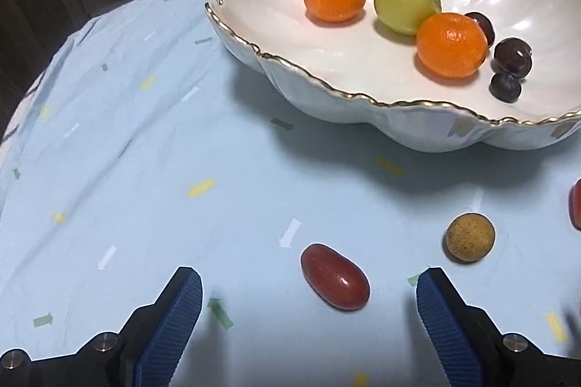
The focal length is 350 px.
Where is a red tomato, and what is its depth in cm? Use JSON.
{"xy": [334, 276], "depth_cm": 13.9}
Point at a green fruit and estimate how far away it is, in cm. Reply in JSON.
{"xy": [405, 2], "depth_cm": 20.8}
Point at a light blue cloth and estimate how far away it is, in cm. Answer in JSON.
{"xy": [141, 192], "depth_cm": 18.0}
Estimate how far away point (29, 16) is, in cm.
41.0
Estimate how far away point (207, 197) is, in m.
0.178
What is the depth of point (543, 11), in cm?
22.2
